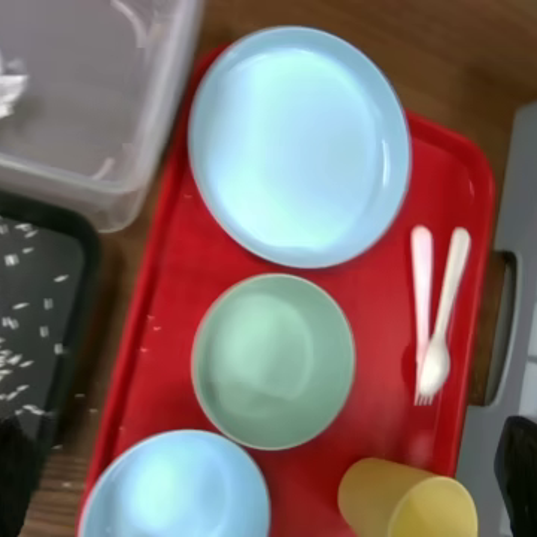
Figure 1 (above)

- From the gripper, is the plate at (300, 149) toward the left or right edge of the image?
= right
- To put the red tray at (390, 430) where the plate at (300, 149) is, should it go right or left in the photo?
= left
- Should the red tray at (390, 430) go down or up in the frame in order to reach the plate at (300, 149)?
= up
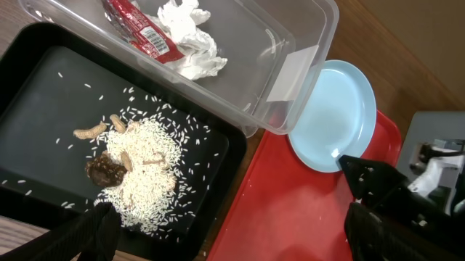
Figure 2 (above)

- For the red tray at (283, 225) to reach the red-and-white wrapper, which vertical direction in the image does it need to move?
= up
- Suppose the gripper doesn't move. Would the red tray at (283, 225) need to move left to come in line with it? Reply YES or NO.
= YES
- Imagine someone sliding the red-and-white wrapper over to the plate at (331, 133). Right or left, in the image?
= right
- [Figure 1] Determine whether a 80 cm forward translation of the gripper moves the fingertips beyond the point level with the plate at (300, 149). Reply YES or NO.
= YES
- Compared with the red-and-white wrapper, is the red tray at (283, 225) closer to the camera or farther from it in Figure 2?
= farther
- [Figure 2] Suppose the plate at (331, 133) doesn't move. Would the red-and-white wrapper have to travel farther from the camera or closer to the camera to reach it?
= farther
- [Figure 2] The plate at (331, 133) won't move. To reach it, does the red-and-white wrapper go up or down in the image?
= down
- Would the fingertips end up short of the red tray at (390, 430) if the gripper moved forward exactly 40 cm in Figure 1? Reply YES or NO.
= NO
